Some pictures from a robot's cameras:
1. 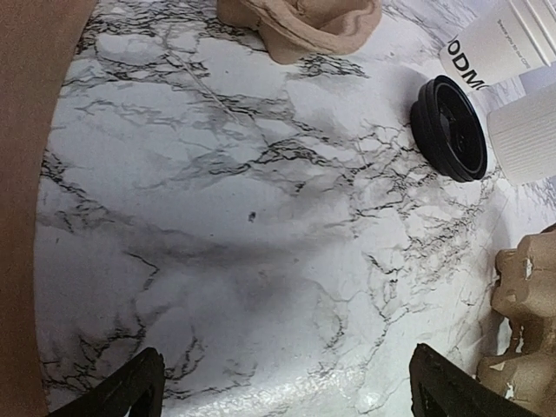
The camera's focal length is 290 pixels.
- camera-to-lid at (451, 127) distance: 22.1 centimetres
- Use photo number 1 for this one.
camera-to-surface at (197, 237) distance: 12.8 centimetres
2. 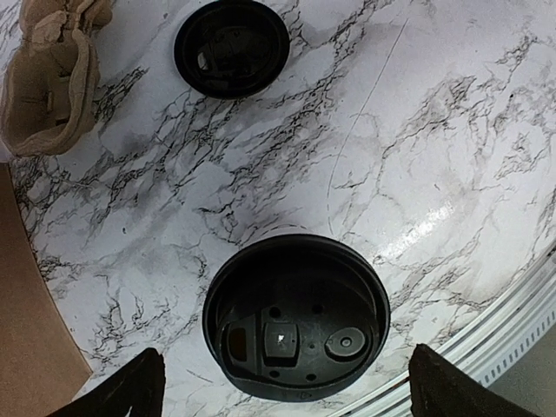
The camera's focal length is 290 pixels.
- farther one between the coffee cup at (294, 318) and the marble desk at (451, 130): The marble desk
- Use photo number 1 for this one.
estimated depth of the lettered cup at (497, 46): 20.1 centimetres
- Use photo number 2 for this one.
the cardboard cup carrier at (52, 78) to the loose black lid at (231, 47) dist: 17.9 centimetres
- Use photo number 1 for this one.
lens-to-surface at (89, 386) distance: 9.3 centimetres
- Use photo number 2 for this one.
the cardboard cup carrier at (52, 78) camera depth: 19.9 centimetres
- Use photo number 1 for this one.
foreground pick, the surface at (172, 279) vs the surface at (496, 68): The surface at (172, 279)
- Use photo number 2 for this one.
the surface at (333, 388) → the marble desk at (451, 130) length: 23.2 centimetres
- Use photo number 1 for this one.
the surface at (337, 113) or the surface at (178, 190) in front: The surface at (178, 190)
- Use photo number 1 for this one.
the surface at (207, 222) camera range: 13.1 centimetres
